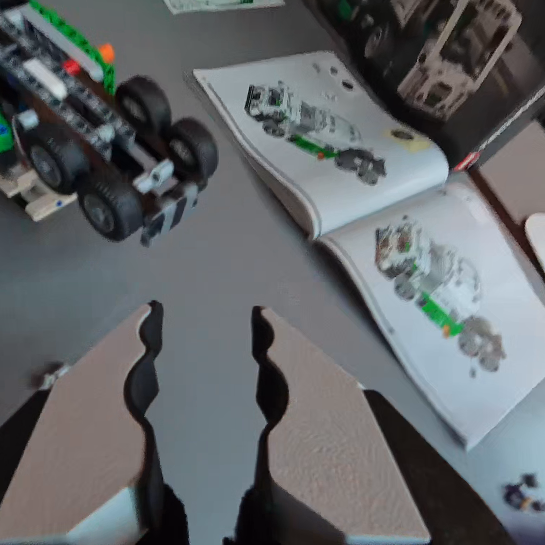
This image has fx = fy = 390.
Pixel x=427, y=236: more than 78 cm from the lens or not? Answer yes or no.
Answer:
no
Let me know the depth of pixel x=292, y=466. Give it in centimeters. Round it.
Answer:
7 cm
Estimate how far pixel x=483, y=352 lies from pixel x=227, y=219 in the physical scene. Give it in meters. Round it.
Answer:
0.23 m
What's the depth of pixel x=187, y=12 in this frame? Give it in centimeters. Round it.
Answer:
43 cm
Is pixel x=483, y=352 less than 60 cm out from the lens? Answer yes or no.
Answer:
yes
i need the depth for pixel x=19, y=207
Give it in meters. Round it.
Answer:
0.25 m
